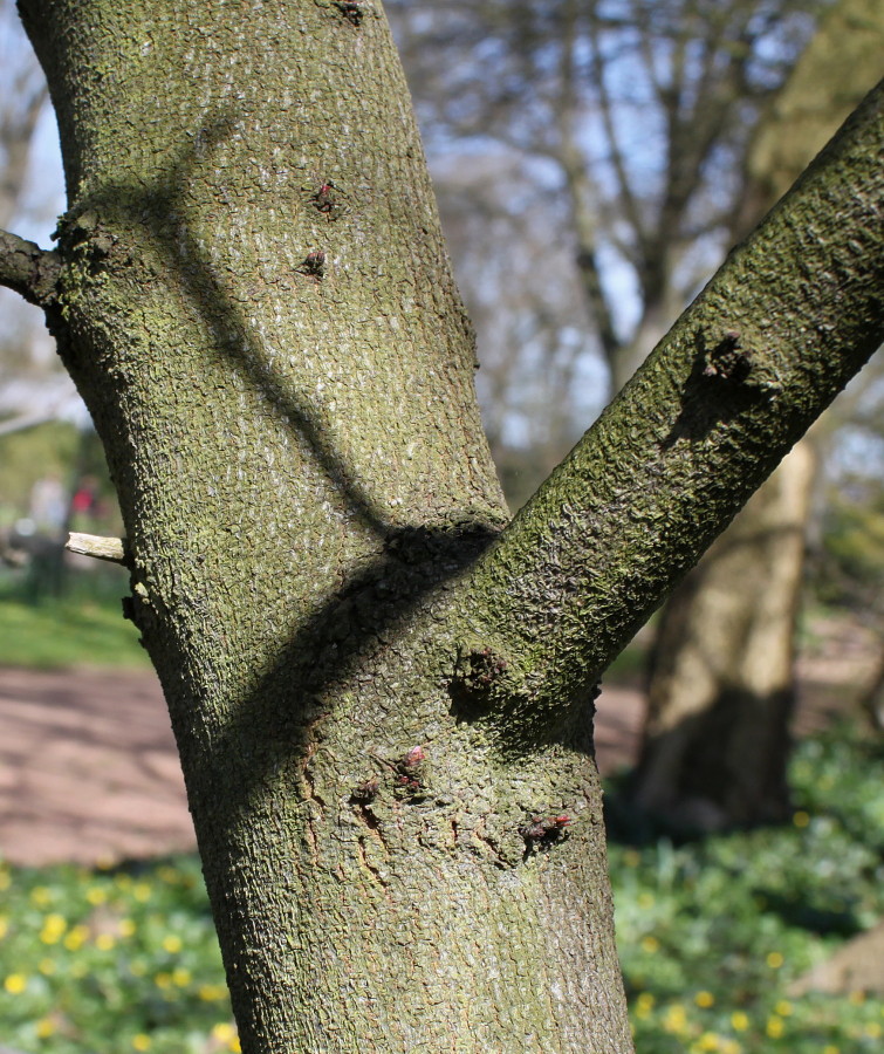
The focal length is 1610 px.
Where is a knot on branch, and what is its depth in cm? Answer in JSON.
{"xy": [480, 682], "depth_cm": 75.7}
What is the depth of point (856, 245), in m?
0.720
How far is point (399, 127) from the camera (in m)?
0.812
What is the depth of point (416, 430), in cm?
78.5
